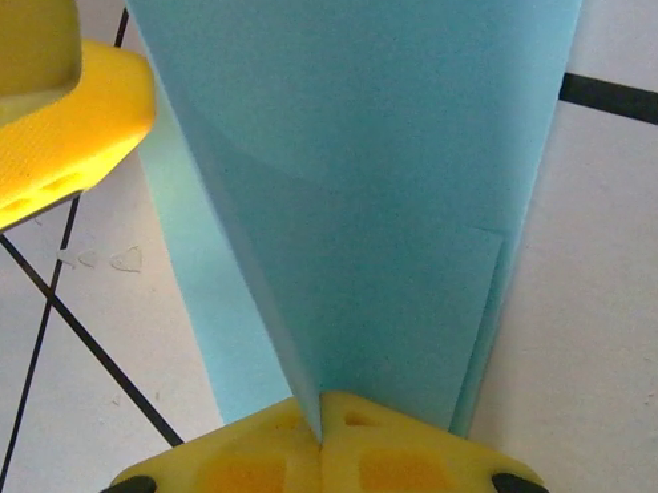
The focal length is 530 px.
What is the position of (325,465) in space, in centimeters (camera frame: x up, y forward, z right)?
(-2.7, 6.7, -0.1)

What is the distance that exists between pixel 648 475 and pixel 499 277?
0.032 meters

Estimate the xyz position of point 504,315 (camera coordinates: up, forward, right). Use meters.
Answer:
(-0.010, 0.081, 0.027)

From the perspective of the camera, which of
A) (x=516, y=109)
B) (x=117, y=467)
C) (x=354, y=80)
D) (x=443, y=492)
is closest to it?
(x=443, y=492)

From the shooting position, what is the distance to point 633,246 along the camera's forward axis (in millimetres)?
71

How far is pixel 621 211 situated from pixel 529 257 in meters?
0.014

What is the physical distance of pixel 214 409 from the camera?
0.119 metres

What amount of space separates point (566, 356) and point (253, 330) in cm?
6.2

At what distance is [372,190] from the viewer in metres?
0.099

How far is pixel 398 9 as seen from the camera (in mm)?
96

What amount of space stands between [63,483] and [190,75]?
12.9 cm

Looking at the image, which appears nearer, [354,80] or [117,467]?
[354,80]

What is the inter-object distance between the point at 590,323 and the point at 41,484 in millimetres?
172

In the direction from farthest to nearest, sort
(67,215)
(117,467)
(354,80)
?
1. (67,215)
2. (117,467)
3. (354,80)

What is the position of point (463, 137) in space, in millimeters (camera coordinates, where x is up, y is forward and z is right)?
(18, 88, 23)

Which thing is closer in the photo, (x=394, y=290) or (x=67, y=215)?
(x=394, y=290)

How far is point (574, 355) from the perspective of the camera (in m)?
0.075

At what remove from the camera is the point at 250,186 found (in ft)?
0.370

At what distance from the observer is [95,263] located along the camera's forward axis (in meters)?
0.152

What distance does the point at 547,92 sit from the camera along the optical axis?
78mm

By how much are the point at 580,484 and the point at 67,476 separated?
146 millimetres

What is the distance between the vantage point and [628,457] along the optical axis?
7.1 centimetres
